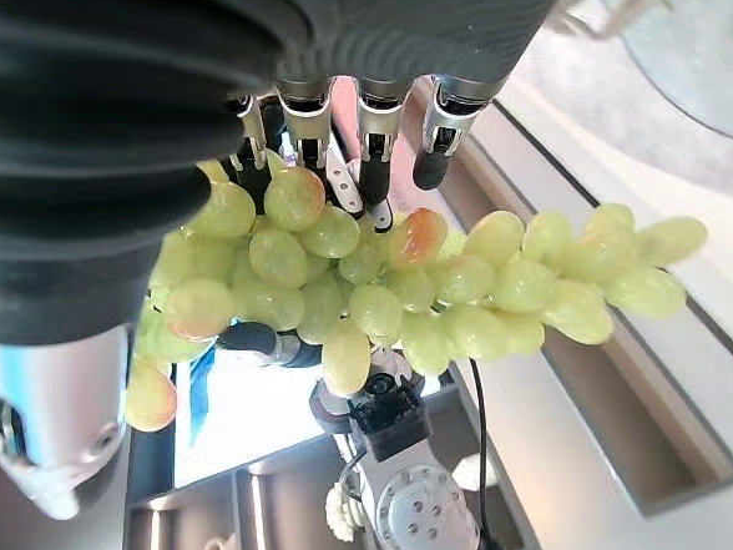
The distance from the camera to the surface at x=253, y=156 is 16.6 cm.
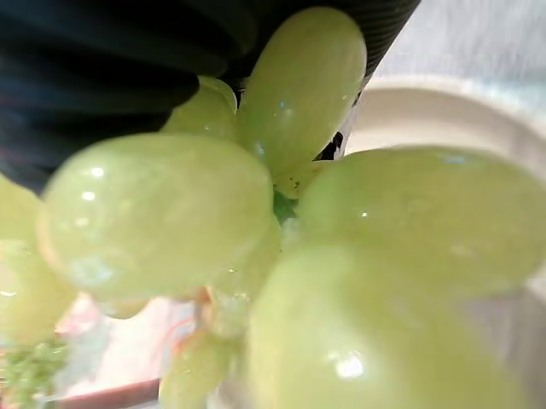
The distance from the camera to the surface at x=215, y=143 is 7.7 cm.
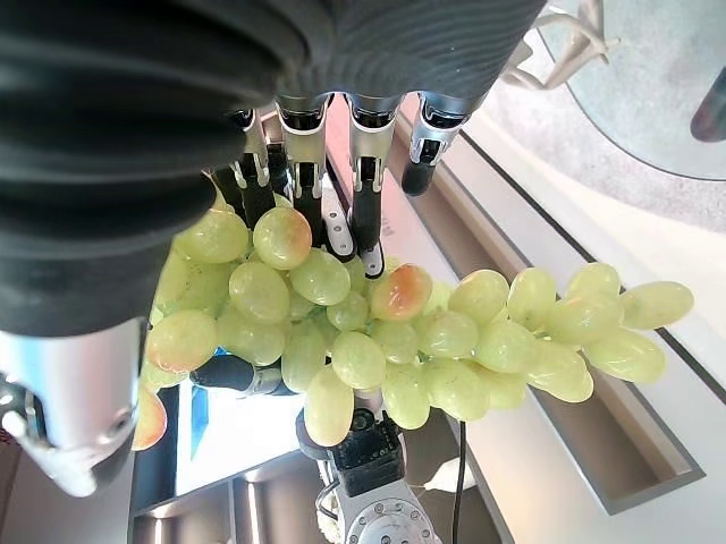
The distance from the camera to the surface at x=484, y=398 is 16.8 cm.
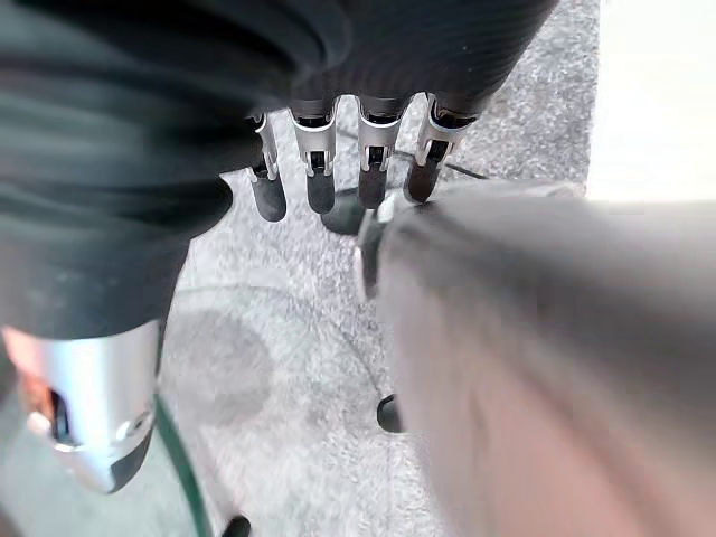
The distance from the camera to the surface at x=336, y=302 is 56.7 cm.
